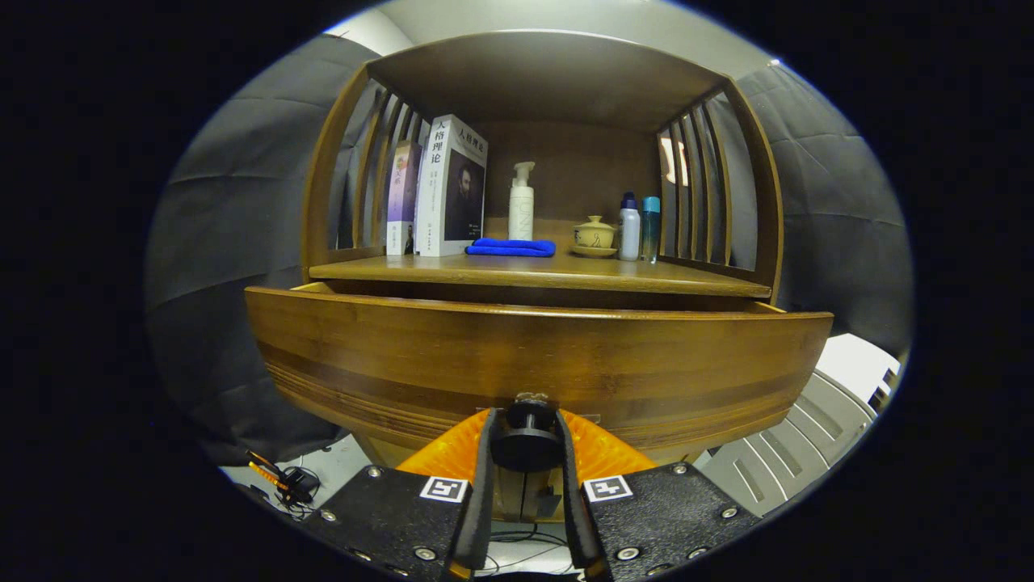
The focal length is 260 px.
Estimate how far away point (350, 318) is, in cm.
13.2
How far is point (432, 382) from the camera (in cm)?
13.6
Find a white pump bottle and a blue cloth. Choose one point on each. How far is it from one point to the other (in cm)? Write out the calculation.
White pump bottle: pixel (522, 192), depth ≈ 41.0 cm
Blue cloth: pixel (486, 245), depth ≈ 39.9 cm
Difference across the image ≈ 12.3 cm
Depth difference = 41.0 − 39.9 = 1.1 cm
Straight-line distance = √(difference across the image² + depth difference²) = √(12.3² + 1.1²) = 12.3 cm
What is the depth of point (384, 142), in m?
0.296
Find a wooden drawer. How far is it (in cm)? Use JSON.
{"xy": [389, 362], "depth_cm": 13.5}
